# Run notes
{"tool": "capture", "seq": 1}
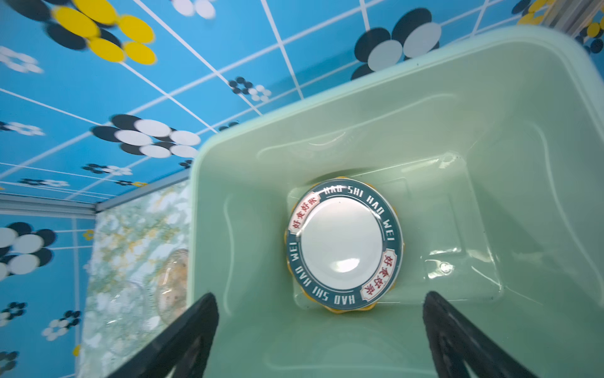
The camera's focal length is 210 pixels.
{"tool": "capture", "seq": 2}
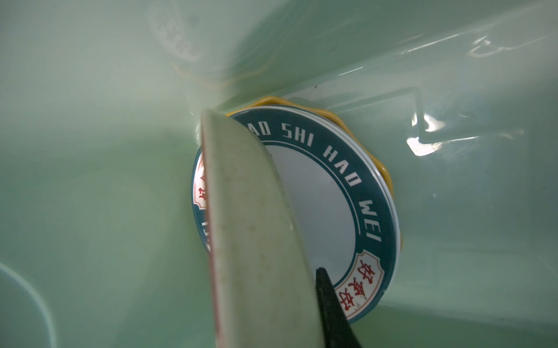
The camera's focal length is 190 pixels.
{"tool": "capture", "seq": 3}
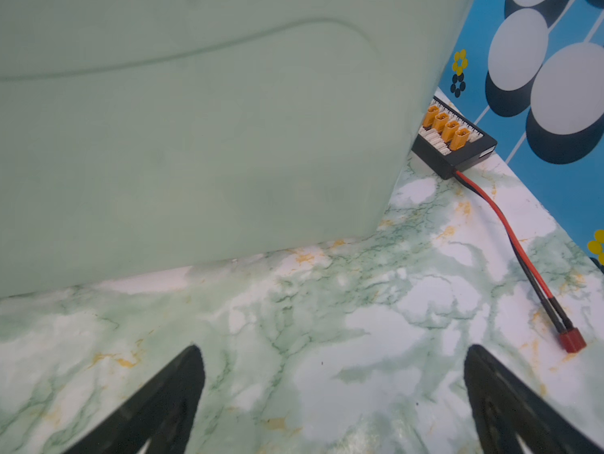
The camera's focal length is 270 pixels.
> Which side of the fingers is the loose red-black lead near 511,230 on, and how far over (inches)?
right by 6
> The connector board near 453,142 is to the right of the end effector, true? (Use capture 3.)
yes
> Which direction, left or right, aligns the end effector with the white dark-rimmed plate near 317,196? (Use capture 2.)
right
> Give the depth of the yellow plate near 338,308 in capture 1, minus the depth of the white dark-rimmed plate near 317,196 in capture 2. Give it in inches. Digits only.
6
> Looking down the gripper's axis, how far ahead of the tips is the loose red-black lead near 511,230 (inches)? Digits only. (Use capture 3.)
5
